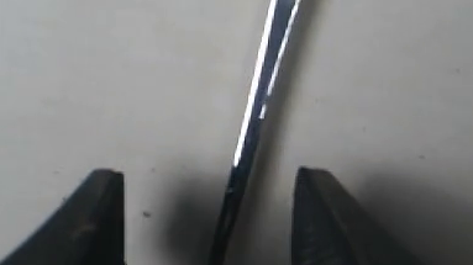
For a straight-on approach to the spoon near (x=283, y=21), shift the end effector 0.02 m to the right and 0.03 m up.
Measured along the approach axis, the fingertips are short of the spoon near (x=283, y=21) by 0.03 m.
